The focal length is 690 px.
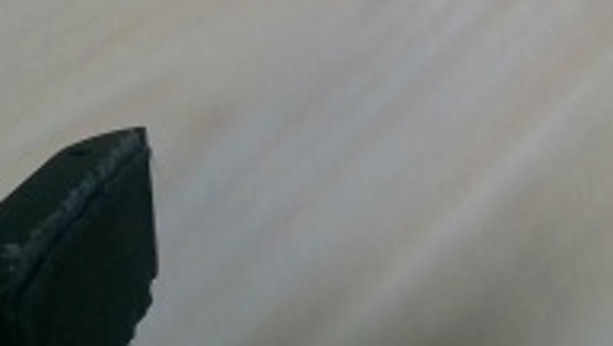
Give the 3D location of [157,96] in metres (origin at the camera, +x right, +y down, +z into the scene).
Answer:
(-0.034, -0.018, 0.160)

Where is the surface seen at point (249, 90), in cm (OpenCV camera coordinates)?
(-1.3, -1.9, 16.0)

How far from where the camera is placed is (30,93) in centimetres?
16.1

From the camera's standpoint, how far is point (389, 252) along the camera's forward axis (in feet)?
0.472

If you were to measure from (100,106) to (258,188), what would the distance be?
42 millimetres

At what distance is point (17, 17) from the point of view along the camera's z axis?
171mm

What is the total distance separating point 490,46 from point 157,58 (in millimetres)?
80

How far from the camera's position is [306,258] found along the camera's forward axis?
0.471 feet

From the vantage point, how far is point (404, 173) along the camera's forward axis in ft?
0.494

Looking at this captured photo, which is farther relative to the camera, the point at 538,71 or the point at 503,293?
the point at 538,71

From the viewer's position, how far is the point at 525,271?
14.1 cm

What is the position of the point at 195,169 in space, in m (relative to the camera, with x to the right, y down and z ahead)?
(-0.024, -0.001, 0.153)

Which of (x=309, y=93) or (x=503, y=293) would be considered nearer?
(x=503, y=293)

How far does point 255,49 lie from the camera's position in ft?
0.542

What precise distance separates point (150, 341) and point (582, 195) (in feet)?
0.311

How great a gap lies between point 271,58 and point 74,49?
4.7cm

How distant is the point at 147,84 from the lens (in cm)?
16.2

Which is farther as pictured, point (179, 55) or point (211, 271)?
point (179, 55)

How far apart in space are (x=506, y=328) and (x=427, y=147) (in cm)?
4.2

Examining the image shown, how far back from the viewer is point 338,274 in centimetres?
14.2

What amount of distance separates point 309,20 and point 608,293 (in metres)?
0.092
